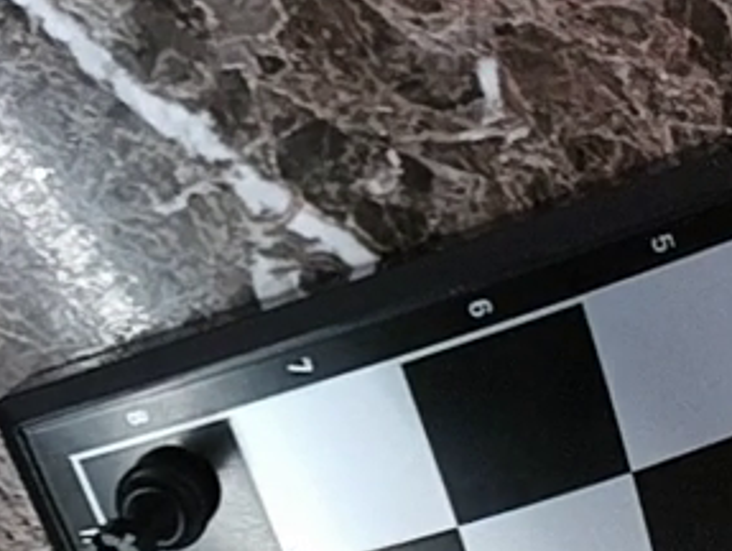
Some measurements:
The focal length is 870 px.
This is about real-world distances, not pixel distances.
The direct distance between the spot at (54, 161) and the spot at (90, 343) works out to 4 centimeters.
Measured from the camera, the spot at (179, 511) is 14 centimeters away.
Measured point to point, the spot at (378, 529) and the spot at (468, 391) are 3 centimeters apart.
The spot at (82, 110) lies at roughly 16 centimeters from the camera.
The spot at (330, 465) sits 15 centimeters from the camera.
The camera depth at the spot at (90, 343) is 17 centimeters.
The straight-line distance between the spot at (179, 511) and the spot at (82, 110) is 8 centimeters.
